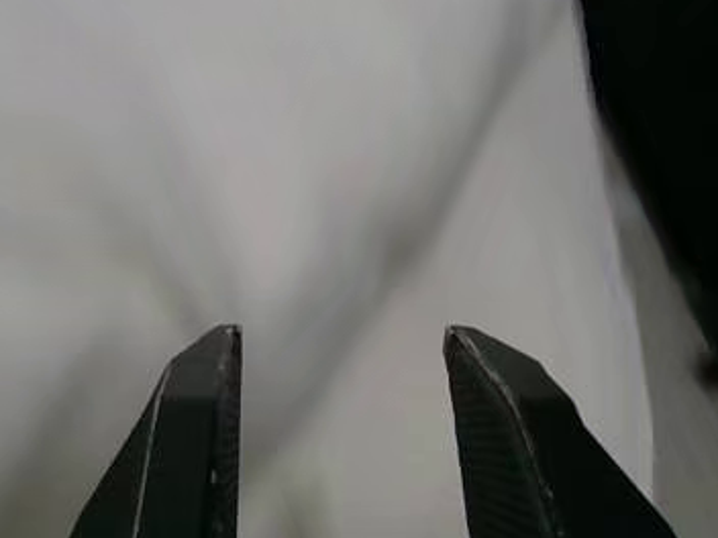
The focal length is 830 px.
Q: Which one's nearer, point 96,528 or point 470,339?
A: Point 96,528.
Q: Estimate the camera's range to point 84,536.
A: ~7.2 cm.
Q: Say the depth of point 539,27.
A: ~34.0 cm.
Q: At what distance from the camera does point 645,506 appear?
A: ~7.6 cm.
Q: Looking at this photo, what's the depth of point 598,341?
A: ~31.0 cm.
Q: Tell me the distance from the viewpoint to point 223,512.
A: ~8.1 cm.
